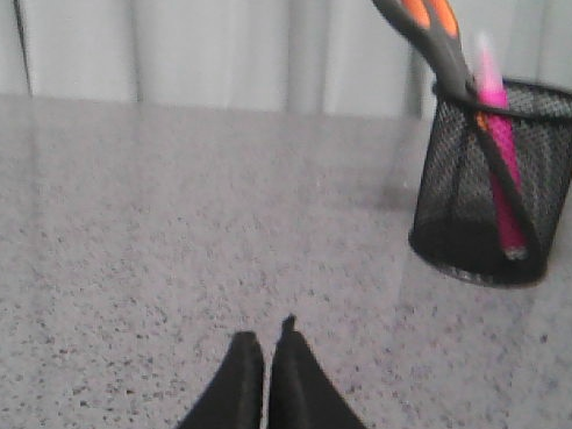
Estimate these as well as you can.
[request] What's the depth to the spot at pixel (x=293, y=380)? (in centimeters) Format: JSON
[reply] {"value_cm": 9.2}
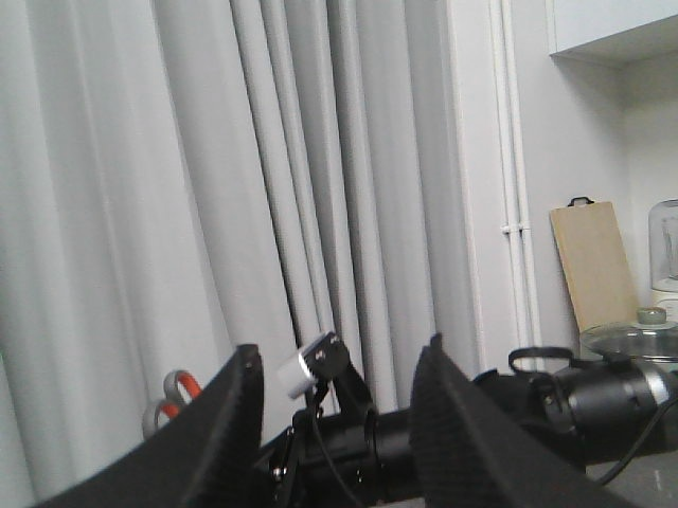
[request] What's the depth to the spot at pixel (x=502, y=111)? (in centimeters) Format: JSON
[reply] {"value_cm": 114.1}
